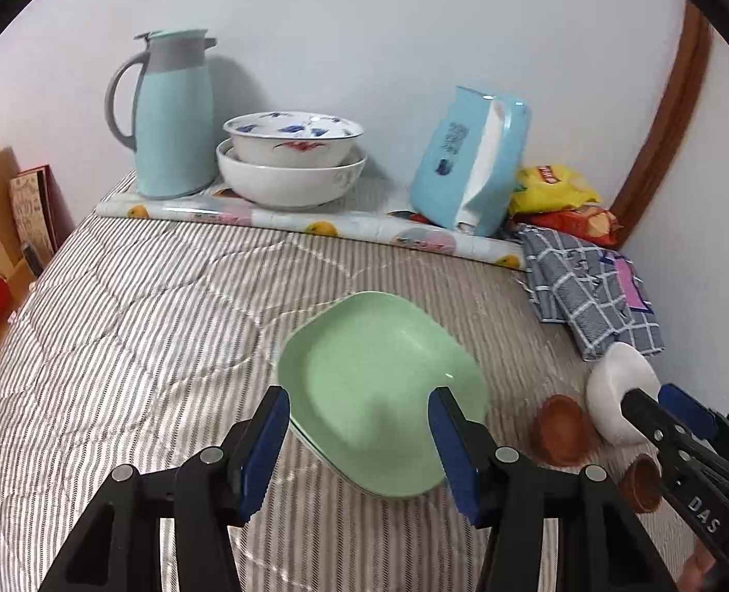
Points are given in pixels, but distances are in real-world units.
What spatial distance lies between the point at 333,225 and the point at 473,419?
25.5 centimetres

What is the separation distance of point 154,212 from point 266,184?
16.1 centimetres

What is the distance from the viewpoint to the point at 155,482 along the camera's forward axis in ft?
0.200

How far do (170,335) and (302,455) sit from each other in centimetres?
15.8

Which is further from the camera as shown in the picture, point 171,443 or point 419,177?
point 419,177

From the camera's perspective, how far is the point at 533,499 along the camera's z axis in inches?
2.14

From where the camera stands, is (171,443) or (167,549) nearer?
(167,549)

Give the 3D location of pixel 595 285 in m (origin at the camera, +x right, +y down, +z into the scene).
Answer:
(0.330, -0.019, 0.366)

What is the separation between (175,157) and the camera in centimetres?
33.7

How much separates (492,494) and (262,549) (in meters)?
0.174

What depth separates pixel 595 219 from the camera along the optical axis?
39.2cm

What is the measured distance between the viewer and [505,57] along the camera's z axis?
14.32 inches

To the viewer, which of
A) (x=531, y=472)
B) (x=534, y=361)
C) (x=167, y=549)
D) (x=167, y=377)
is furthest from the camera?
(x=534, y=361)

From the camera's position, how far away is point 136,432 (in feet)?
0.590

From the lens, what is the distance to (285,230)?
14.23 inches

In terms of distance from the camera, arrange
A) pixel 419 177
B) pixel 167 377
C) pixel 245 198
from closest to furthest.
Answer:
pixel 167 377 → pixel 245 198 → pixel 419 177

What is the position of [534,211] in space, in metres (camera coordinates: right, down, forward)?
(0.274, -0.139, 0.448)

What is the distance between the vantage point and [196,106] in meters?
0.316

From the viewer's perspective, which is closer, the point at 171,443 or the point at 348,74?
the point at 171,443

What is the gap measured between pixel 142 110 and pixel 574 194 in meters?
0.643

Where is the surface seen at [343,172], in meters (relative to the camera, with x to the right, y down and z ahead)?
(-0.024, -0.139, 0.338)

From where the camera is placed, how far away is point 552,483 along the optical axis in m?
0.063

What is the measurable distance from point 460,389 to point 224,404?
0.186 metres
